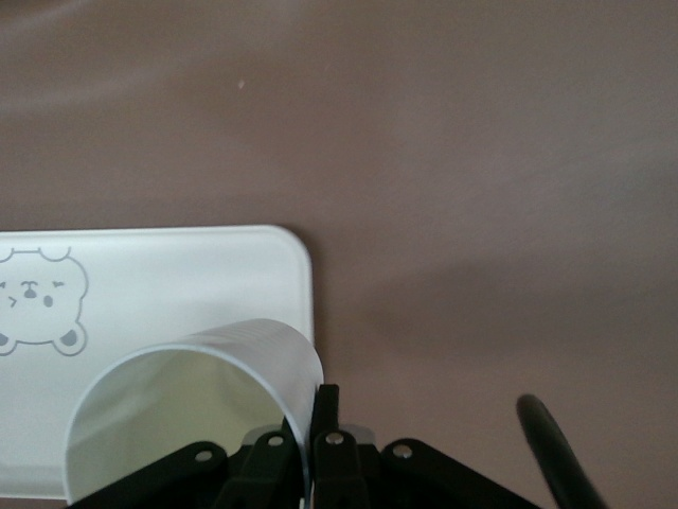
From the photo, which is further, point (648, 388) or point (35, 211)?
point (35, 211)

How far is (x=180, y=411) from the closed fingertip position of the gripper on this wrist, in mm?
59

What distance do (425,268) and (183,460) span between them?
0.223m

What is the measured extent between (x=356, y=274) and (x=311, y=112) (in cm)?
12.2

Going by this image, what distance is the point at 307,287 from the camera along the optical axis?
300 millimetres

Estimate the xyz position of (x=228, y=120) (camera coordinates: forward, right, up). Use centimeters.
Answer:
(30.5, -8.4, 10.1)

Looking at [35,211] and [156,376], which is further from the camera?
[35,211]

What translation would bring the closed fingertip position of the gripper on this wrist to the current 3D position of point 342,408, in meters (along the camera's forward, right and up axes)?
(0.152, 0.012, -0.058)

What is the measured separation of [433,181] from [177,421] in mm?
220

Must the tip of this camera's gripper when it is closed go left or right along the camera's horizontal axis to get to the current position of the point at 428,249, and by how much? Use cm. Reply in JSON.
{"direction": "right", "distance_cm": 7.4}

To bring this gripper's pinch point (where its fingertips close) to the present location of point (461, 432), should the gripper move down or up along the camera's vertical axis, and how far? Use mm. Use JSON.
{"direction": "down", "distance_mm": 73}

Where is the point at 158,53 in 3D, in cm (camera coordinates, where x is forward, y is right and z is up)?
(30.5, -13.8, 15.2)

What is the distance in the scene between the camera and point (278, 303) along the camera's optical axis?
0.309 meters

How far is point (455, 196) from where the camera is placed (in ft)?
0.961

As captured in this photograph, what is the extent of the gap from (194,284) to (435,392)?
20.1cm

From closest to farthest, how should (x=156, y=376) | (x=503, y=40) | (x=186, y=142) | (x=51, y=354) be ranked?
1. (x=156, y=376)
2. (x=503, y=40)
3. (x=186, y=142)
4. (x=51, y=354)

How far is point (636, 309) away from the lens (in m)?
0.287

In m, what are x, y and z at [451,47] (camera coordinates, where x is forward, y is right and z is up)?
(0.284, 0.077, 0.146)

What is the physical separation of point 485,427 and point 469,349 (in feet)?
0.202

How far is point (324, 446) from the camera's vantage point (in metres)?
0.114

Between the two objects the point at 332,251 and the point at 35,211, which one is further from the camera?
the point at 35,211

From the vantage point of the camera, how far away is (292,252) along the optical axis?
30.2cm

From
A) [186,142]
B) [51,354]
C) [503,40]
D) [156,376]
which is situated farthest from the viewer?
[51,354]

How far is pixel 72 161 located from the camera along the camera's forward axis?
1.051 ft

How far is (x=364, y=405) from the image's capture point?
314 millimetres

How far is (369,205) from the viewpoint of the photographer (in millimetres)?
300

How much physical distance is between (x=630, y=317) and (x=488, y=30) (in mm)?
225
